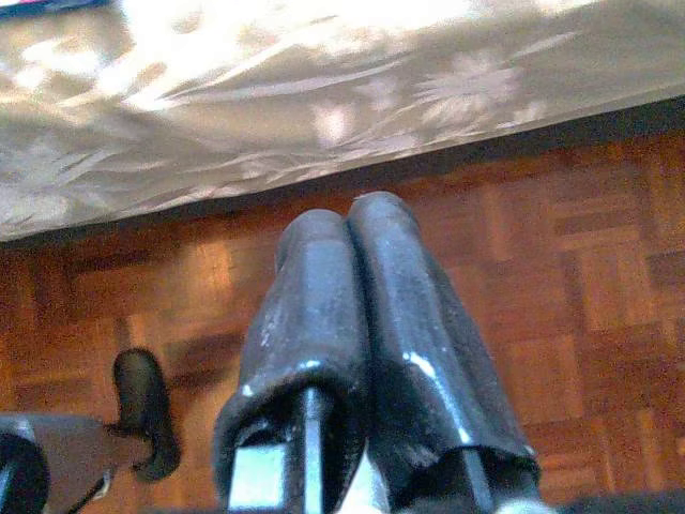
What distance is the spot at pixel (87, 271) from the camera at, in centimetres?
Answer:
68.5 centimeters
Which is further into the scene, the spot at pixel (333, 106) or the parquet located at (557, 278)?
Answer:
The parquet located at (557, 278)
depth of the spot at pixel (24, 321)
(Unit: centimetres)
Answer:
71.1 centimeters
